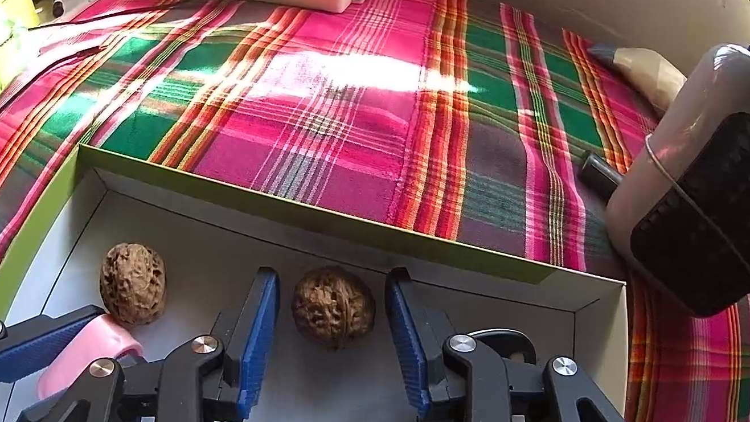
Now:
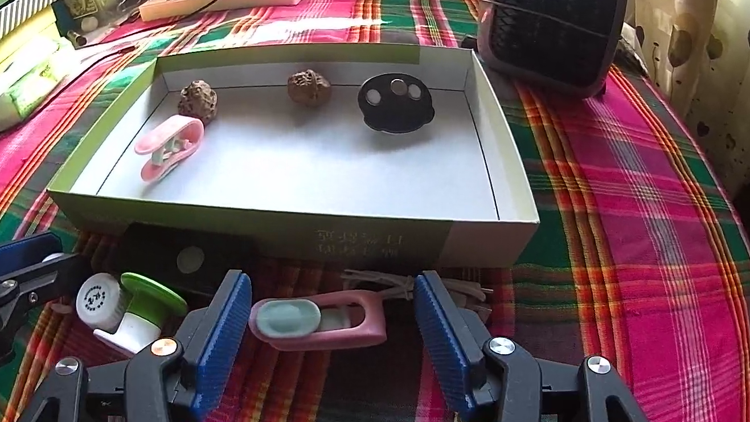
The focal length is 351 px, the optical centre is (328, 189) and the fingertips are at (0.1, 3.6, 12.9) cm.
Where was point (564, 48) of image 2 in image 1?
[710, 265]
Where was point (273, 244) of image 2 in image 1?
out of view
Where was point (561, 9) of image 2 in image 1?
[740, 222]
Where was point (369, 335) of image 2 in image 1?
out of view
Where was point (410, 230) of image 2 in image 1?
out of view
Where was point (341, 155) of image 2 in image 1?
out of view
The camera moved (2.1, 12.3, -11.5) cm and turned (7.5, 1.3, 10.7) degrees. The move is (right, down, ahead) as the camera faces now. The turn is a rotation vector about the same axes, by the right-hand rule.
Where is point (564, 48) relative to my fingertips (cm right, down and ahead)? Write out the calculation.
Same point in image 1: (710, 265)
Lens distortion: too large to triangulate
Estimated depth: about 20.2 cm
Right of the camera: about 17.5 cm
Down from the camera: about -10.5 cm
Offset = (right, down, depth) - fingertips = (17.5, -10.5, 20.2) - (0.1, 3.6, 12.9) = (17.4, -14.1, 7.3) cm
Between the fingers? no
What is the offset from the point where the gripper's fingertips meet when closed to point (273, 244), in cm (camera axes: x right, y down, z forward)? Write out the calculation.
Same point in image 1: out of view, so can't triangulate
Estimated depth: about 14.5 cm
Right of the camera = (x - centre x) * depth / focal length = (273 - 328) * 14.5 / 351 = -2.3 cm
Down from the camera = (y - centre y) * depth / focal length = (244 - 189) * 14.5 / 351 = 2.3 cm
Offset = (right, down, depth) - fingertips = (-2.3, 2.3, 14.5) - (0.1, 3.6, 12.9) = (-2.4, -1.3, 1.6) cm
Between the fingers? no
